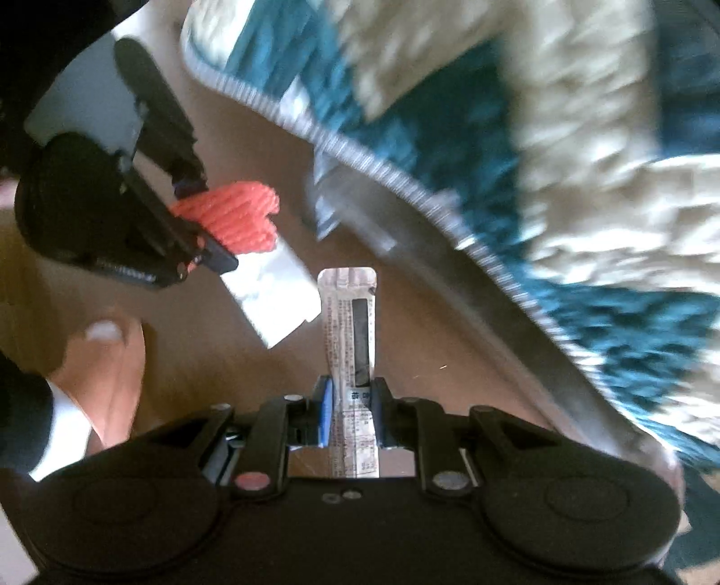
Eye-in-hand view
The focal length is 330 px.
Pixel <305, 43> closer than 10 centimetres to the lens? no
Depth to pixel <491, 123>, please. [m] Its depth is about 0.142 metres.
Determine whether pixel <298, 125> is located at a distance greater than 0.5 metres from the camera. no
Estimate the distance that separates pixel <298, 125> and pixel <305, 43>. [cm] About 7.9 centimetres.
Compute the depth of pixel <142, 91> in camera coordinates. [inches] Around 4.1 inches.
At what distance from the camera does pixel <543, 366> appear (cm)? That's 29.9 centimetres.
